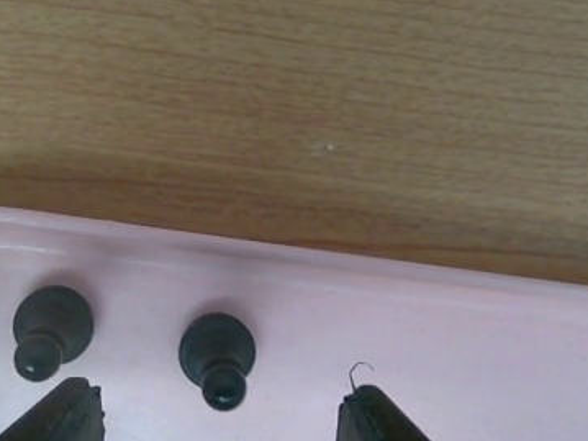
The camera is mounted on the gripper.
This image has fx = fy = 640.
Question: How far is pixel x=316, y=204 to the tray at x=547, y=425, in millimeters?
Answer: 73

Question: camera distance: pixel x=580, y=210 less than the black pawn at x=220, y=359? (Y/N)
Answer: N.

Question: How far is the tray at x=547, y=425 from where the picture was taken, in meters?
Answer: 0.151

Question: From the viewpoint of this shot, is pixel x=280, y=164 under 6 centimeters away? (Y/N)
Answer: N.

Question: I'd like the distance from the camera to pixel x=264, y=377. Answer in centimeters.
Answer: 13.6

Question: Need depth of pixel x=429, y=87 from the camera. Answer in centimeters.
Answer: 13.5

